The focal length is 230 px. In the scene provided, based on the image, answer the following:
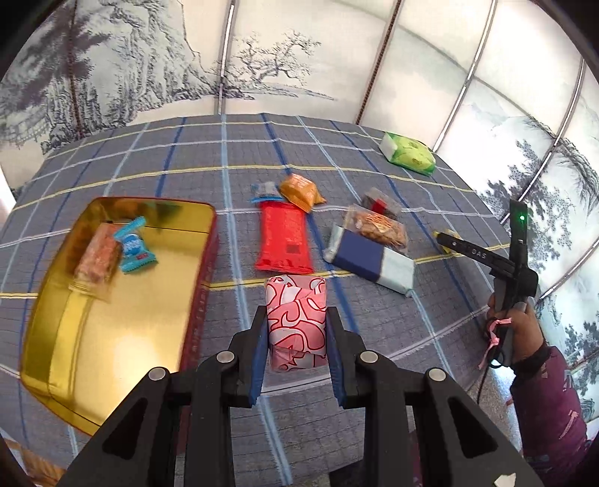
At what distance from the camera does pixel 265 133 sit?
0.463 m

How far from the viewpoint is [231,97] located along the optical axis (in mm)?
584

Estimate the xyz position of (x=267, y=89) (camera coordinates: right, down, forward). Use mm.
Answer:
(-98, -523, 591)

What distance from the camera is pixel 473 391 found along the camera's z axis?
7.57 inches

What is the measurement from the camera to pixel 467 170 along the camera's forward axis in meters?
0.837

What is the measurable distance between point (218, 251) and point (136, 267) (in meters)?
0.100

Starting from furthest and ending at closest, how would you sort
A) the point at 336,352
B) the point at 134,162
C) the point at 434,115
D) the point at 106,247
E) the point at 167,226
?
the point at 434,115 → the point at 134,162 → the point at 167,226 → the point at 106,247 → the point at 336,352

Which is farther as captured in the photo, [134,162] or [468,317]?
[134,162]

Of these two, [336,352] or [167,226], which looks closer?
[336,352]

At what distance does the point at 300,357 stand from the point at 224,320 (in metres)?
0.123

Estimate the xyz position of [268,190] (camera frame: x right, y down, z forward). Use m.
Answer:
(-0.039, -0.087, 0.300)

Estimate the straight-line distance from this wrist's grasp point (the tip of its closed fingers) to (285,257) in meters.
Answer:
0.123

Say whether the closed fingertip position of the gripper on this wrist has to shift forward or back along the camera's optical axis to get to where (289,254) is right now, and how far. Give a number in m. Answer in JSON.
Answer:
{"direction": "forward", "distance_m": 0.122}

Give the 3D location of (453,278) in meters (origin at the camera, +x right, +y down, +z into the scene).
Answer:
(0.247, 0.038, 0.304)

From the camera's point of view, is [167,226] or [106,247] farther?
[167,226]

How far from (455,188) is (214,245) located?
0.652 m

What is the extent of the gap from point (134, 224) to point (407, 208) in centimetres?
43.0

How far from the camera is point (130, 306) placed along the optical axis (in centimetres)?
18.8

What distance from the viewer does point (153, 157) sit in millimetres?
344

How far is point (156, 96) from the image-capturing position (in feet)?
1.558

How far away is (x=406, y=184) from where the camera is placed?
450mm

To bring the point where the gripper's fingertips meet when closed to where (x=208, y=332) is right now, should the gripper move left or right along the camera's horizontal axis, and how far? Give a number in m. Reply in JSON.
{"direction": "left", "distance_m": 0.082}

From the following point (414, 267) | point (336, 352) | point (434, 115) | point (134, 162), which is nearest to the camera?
point (336, 352)

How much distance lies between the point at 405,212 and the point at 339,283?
221 mm

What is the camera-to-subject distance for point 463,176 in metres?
0.869

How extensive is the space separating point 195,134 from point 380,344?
1.683ft

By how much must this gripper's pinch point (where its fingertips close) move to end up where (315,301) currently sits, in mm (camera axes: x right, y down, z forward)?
(9, -12, -18)
